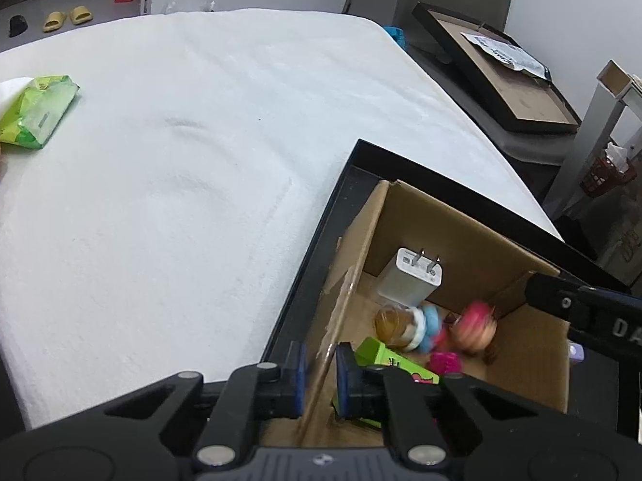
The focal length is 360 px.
For someone facing the lens head-on, which arm, right or left, would have to reach across their body to touch the white cover at (141, 248)? -> Left.
Would tapping the green packet at (31, 118) from the left move it closer to the middle of the image? -> Yes.
Consider two statements: the green packet at (31, 118) is to the right of the green toy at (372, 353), and the green packet at (31, 118) is to the left of the green toy. Which statement fails, the first claim or the second claim? -> The first claim.
Discarding the one that sits lower in the picture, which of the green packet at (31, 118) or the green toy is kept? -> The green packet.
